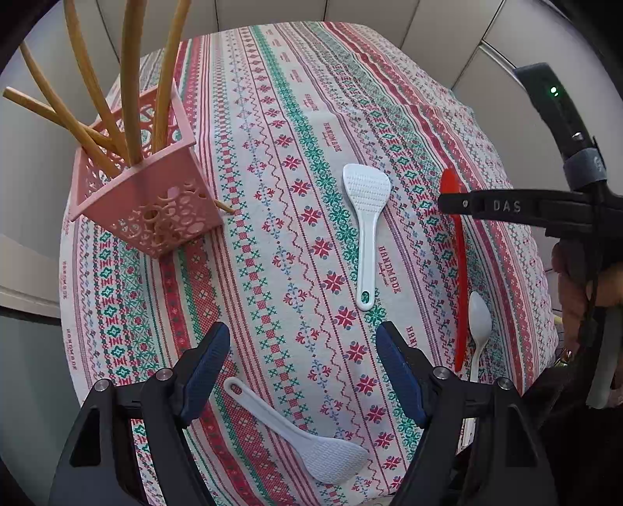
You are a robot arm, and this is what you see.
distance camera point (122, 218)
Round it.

0.11 m

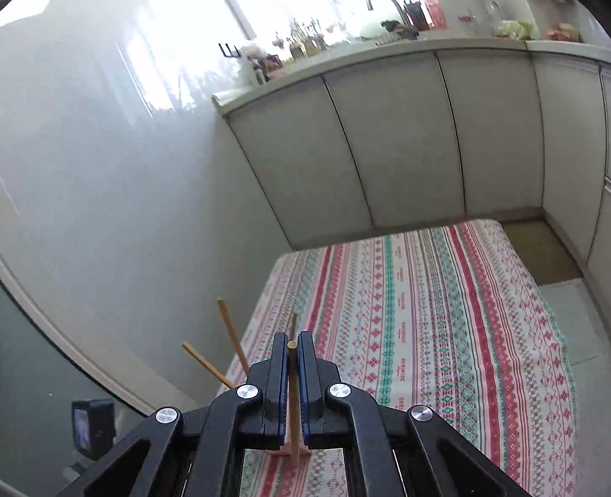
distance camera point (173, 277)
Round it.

0.61 m

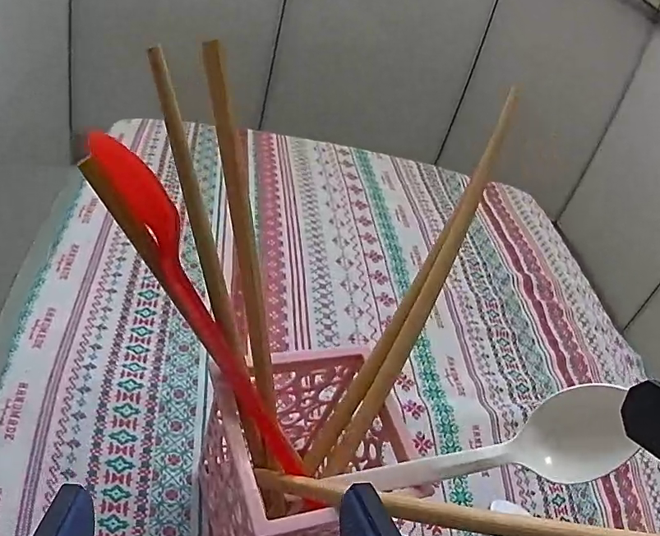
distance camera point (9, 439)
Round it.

0.23 m

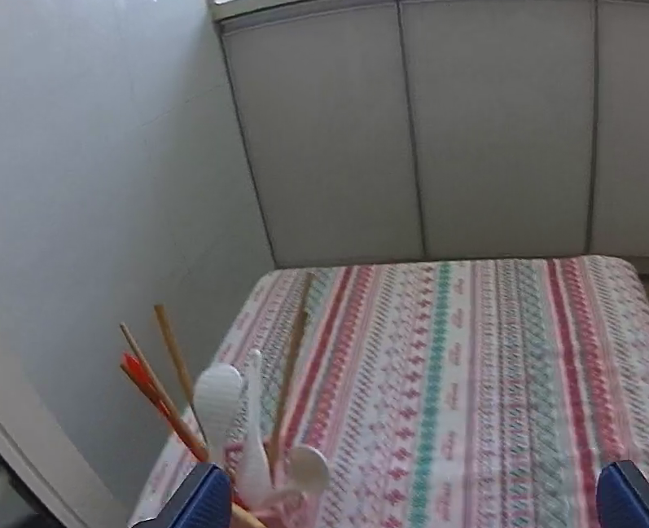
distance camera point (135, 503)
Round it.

0.73 m

